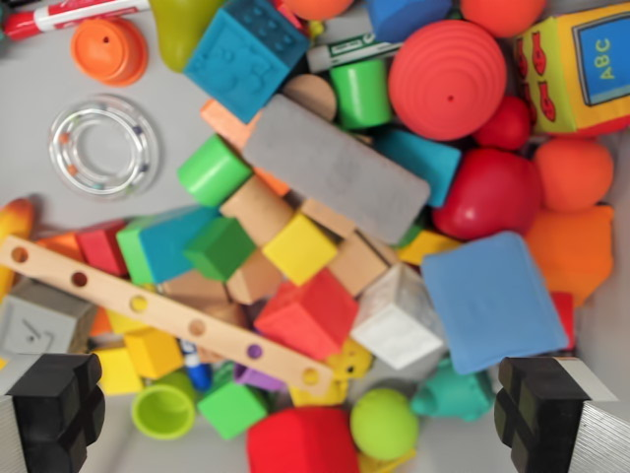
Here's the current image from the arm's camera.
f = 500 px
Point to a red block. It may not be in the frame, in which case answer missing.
(301, 441)

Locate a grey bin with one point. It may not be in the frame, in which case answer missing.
(39, 148)

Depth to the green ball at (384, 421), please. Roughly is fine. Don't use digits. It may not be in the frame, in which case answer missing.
Four hundred forty-three millimetres

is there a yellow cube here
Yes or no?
Yes

